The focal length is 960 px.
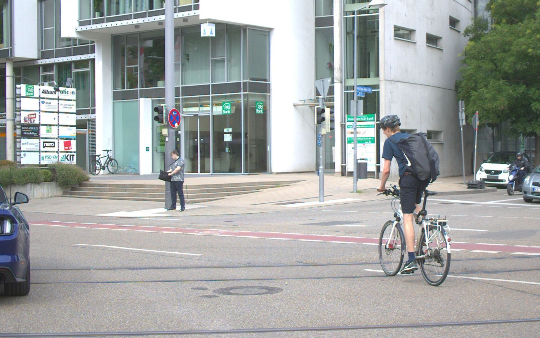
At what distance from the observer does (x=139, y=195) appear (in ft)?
111

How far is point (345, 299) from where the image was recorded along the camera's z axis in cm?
1018

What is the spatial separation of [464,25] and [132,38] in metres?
16.4

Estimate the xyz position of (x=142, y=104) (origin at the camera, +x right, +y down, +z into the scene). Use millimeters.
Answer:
(-6012, -2915, 46082)

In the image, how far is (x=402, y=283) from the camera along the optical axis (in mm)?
11323

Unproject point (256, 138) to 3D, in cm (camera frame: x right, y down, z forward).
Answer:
(-49, -115, 4132)

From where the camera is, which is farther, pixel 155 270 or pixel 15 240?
pixel 155 270

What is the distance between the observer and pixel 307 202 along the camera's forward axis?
1245 inches

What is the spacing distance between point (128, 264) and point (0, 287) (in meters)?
4.54

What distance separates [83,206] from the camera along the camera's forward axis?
3107 centimetres

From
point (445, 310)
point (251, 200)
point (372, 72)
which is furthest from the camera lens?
point (372, 72)

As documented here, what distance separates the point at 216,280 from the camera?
39.2 ft

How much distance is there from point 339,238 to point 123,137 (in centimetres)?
3021

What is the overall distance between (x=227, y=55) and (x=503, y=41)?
39.7ft

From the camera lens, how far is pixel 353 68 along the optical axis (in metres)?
41.3

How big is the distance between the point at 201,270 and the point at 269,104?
29.4m

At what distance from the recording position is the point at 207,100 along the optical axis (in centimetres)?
4359

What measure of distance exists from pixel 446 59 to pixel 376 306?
117 ft

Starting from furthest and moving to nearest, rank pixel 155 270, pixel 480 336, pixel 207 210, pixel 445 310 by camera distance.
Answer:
pixel 207 210, pixel 155 270, pixel 445 310, pixel 480 336

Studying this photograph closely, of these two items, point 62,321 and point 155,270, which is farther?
point 155,270

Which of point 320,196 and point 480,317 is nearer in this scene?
point 480,317

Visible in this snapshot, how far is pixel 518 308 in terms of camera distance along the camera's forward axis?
9.49 metres

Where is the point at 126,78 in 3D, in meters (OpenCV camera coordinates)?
(-6.93, -4.20, 47.01)
